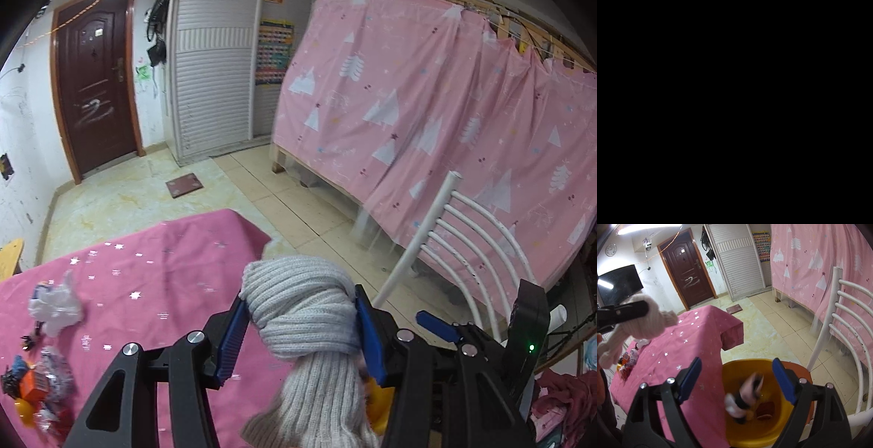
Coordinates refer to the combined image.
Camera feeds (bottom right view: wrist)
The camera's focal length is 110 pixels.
<question>From this vantage point, how far off is pixel (755, 328)? [cm]</question>
<answer>134.9cm</answer>
<question>How far is pixel (752, 313) from where the picture was taken? [cm]</question>
<answer>161.5cm</answer>
<question>depth check: pixel (697, 405) beyond pixel (694, 325)?</question>
<answer>no</answer>
<question>whats closer to the camera pixel (787, 291) or pixel (699, 311)</question>
<answer>pixel (699, 311)</answer>
<question>How far into the scene is pixel (763, 353), counting from the camera? [cm]</question>
<answer>104.0cm</answer>
<question>How far is pixel (755, 328) to pixel (763, 353)? [cm]</question>
<answer>40.7cm</answer>
